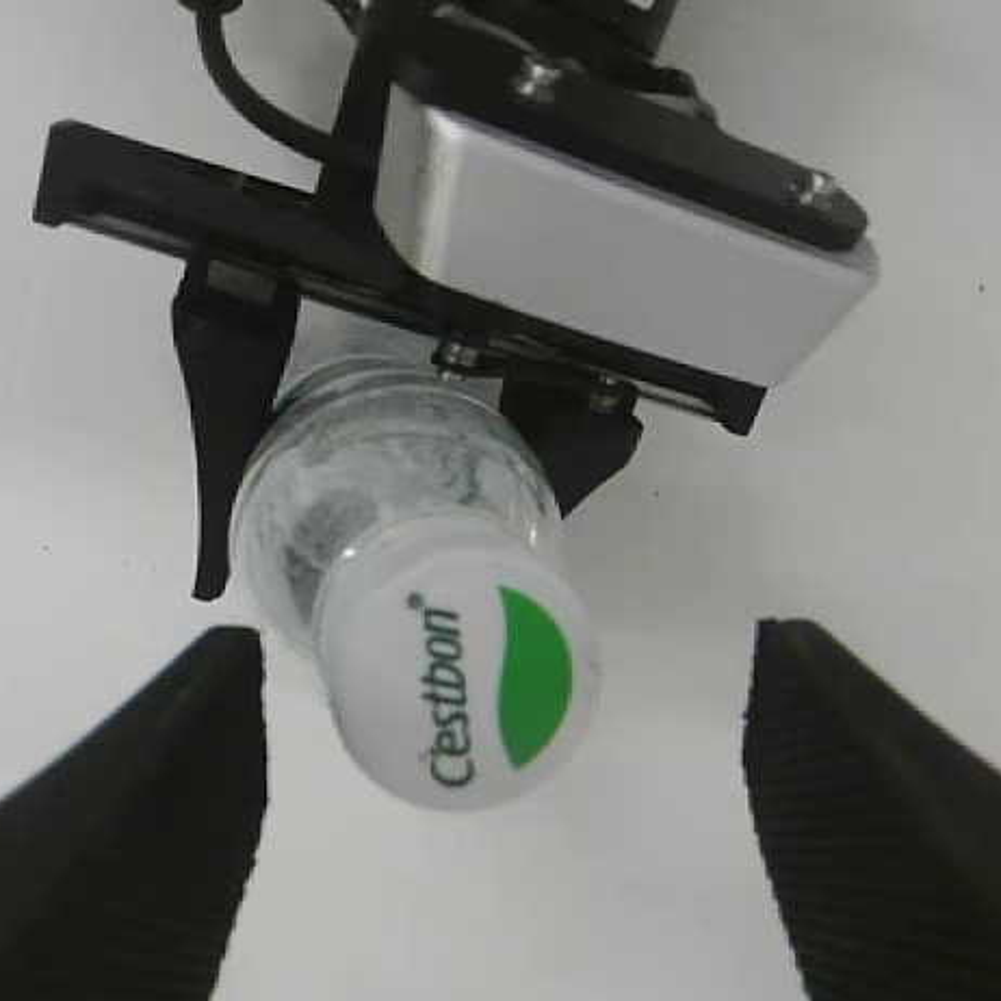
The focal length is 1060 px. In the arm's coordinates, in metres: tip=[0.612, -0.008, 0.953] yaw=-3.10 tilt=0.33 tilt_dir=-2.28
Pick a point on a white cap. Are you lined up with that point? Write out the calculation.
White cap: pixel (460, 690)
Going straight down, the gripper lands at: (515, 702)
Error right in the image ≈ -0.009 m
Error up in the image ≈ 0.005 m
Image right, in the arm's axes = (cos(yaw), sin(yaw)) = (cos(-3.10), sin(-3.10)) = (-0.999, -0.042)
Image up, in the arm's axes = (-sin(yaw), cos(yaw)) = (0.042, -0.999)
Move = error right · image right + error up · image up = -0.009 · (-0.999, -0.042) + 0.005 · (0.042, -0.999) = (0.009, -0.005) m
New position = tip + move = (0.612, -0.008) + (0.009, -0.005) = (0.621, -0.013) m
Distance to move = √(0.009² + (-0.005)²) = 0.010 m
Lined up (within 0.02 m)? 0.010 < 0.02, so yes
